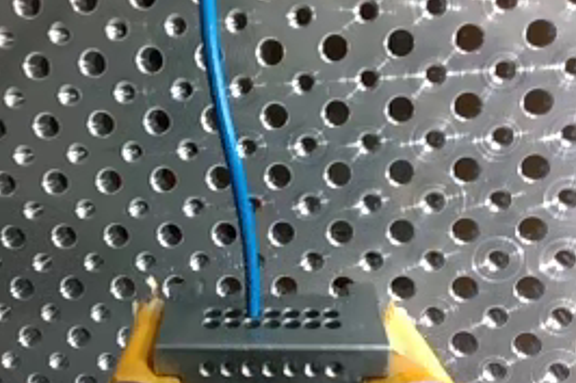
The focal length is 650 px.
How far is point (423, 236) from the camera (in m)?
0.216
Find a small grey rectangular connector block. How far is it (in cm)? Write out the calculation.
Location: (306, 351)
Edge pixels: (156, 351), (387, 338)
Size in the image = √((387 - 156)² + (351 - 338)²) = 231 px
Physical size ≈ 4.1 cm
Depth = focal length × physical size / size in the image = 650 × 4.1 / 231 = 11.5 cm
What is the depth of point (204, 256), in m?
0.234
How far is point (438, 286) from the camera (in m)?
0.219
